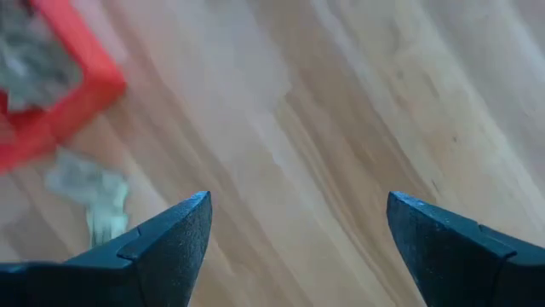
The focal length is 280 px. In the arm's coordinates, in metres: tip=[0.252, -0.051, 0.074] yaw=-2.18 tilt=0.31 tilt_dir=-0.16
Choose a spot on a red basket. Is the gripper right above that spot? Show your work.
Red basket: pixel (43, 126)
Where the gripper would land: (308, 171)
Offset right in the picture ≈ -0.143 m
Offset up in the picture ≈ 0.031 m
Picture right, in the arm's axes = (cos(yaw), sin(yaw)) = (cos(-2.18), sin(-2.18)) = (-0.572, -0.820)
Picture up, in the arm's axes = (-sin(yaw), cos(yaw)) = (0.820, -0.572)
Move = offset right × picture right + offset up × picture up = -0.143 × (-0.572, -0.820) + 0.031 × (0.820, -0.572) = (0.107, 0.100) m
Target = tip + move = (0.252, -0.051) + (0.107, 0.100) = (0.359, 0.049) m
Distance to move = √(0.107² + 0.100²) = 0.146 m
Lined up (within 0.02 m)? 0.146 ≥ 0.02, so no
